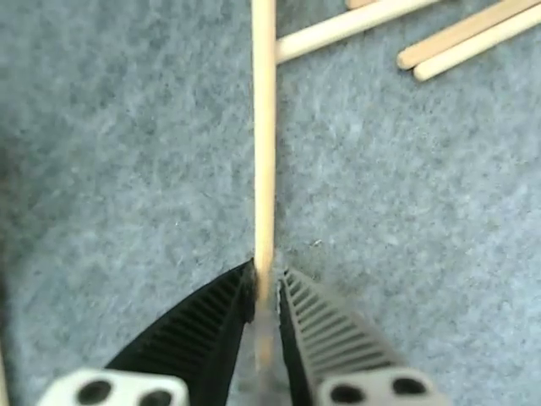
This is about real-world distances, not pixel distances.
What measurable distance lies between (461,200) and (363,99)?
6.0 centimetres

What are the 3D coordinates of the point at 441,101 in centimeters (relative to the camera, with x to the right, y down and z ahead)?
(5.5, -3.2, 12.2)

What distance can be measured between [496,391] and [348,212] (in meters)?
0.163

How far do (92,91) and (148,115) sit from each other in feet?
0.046

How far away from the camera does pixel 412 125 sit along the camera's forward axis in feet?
0.406

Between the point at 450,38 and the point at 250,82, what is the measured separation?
0.193ft

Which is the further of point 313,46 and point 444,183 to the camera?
point 444,183

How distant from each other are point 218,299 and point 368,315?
3.17 inches

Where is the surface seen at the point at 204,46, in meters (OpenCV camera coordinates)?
(-0.017, -0.040, 0.098)

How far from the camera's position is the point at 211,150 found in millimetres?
111

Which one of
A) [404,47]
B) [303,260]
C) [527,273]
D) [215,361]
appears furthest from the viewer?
[527,273]

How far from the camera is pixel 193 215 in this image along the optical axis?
0.119 meters

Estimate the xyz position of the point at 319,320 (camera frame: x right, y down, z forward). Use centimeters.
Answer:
(1.2, 2.9, 9.4)

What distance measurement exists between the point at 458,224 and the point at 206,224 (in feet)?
0.320

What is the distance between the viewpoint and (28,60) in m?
0.090

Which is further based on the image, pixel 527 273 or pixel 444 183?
pixel 527 273

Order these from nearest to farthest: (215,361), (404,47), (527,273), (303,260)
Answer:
(215,361) < (404,47) < (303,260) < (527,273)

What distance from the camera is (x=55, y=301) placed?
0.121 metres

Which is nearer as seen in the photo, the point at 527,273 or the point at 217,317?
the point at 217,317

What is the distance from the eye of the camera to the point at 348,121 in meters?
0.117

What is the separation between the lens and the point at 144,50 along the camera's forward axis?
0.095 meters

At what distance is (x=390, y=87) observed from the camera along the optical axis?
116 mm

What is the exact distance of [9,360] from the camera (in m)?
0.127
